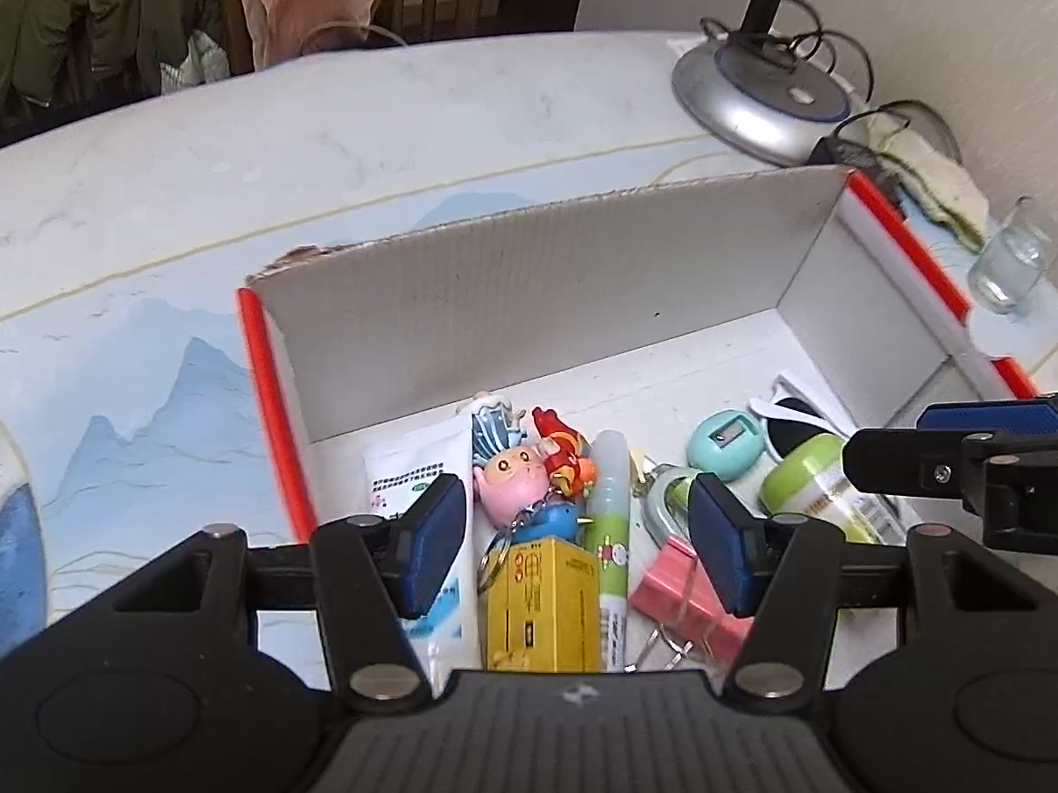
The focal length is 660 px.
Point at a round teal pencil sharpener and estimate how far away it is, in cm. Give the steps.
Position in the image: (724, 443)
Endpoints: (700, 423), (753, 465)
Size in pixels = √((753 - 700)² + (465 - 423)²) = 68 px
Actual size ≈ 3.2 cm
Depth = focal length × actual size / size in pixels = 660 × 3.2 / 68 = 31.1 cm
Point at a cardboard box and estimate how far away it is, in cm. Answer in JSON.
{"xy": [585, 265], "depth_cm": 27.6}
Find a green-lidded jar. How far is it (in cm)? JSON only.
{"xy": [812, 479], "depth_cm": 26.4}
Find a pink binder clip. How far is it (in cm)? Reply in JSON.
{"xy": [686, 589], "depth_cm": 23.7}
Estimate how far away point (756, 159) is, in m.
0.493
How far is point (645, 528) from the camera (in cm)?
28.6
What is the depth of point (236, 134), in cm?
40.0
